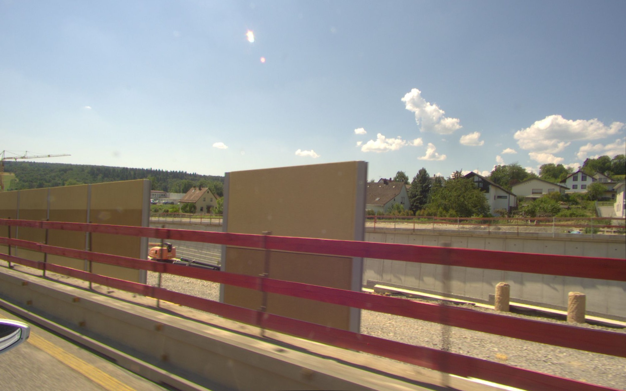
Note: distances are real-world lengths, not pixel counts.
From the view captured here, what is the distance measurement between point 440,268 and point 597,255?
10.5m

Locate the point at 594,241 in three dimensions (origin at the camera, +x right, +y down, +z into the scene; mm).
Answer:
(19860, 2718, 22595)

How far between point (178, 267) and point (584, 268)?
33.2 m

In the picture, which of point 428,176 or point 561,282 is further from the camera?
point 428,176

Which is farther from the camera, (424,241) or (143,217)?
(424,241)

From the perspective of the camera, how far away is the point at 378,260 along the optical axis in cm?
3027

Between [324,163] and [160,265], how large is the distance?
28980 mm

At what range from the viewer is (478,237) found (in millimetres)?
26510

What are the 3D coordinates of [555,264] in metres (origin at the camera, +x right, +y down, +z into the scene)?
(17.73, 4.47, 23.46)

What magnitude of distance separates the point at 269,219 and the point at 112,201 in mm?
9653

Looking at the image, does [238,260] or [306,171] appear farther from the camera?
[238,260]

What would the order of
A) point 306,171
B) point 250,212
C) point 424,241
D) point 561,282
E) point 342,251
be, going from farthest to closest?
point 424,241 > point 561,282 > point 250,212 > point 306,171 > point 342,251

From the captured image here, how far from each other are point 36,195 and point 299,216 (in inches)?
796

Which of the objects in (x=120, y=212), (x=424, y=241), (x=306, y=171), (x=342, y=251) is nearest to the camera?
(x=342, y=251)

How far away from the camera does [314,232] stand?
9.08 metres

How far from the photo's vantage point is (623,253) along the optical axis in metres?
21.6

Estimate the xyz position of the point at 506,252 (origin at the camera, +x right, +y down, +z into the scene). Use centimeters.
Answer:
(1521, 384, 2521)

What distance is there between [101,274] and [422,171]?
69.7 meters

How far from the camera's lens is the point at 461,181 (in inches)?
2261

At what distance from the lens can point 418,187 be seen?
72.9 meters

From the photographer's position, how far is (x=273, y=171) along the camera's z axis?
9950 mm

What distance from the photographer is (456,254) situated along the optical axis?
2704 centimetres

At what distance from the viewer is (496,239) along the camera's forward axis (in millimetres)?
25797
